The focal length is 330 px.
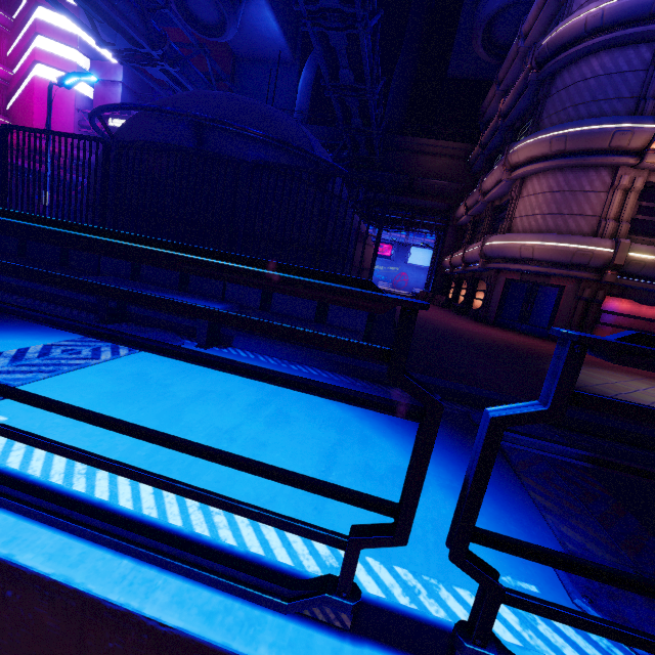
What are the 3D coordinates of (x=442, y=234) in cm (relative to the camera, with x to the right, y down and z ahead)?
(1301, -1046, 3700)

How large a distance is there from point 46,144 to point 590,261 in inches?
706

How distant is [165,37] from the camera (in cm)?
1342

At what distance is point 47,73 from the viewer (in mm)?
33531

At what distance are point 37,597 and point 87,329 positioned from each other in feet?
3.36

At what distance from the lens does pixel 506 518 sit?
225cm

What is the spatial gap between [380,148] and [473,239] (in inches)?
421

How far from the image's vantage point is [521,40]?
2039 cm

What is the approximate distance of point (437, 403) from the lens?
1.02m

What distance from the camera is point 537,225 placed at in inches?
611

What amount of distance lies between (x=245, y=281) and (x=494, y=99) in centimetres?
3415

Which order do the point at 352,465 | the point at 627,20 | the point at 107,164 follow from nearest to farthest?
the point at 352,465 < the point at 107,164 < the point at 627,20

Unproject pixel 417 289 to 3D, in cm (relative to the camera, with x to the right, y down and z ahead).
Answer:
(1419, -608, 5191)

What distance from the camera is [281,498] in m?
2.03

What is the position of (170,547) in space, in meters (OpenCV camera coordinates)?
(-0.63, 0.88, 1.32)

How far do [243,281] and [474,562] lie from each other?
3.98 ft

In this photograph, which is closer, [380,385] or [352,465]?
[352,465]

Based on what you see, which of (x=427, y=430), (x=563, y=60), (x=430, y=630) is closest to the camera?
(x=427, y=430)

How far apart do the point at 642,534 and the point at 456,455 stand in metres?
1.27

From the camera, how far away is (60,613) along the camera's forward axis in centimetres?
122

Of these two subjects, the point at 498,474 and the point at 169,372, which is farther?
the point at 169,372

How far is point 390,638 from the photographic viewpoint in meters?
1.22

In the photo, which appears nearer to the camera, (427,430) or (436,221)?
(427,430)
